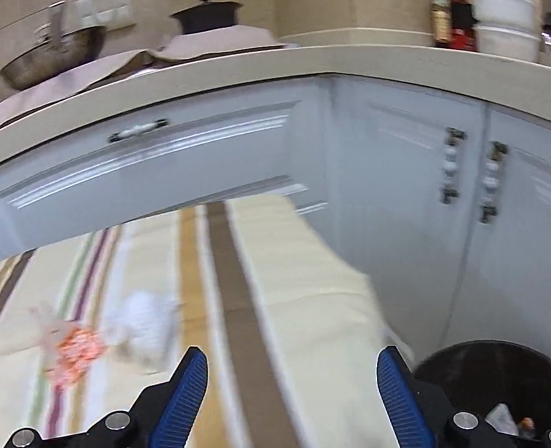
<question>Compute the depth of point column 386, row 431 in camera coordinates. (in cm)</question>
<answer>Approx. 15.1 cm</answer>
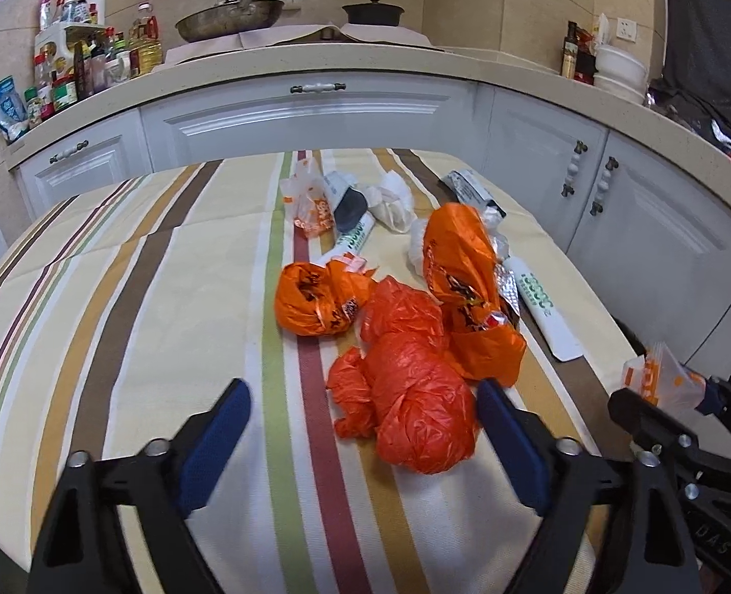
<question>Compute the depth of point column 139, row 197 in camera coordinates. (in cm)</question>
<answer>Approx. 32.8 cm</answer>
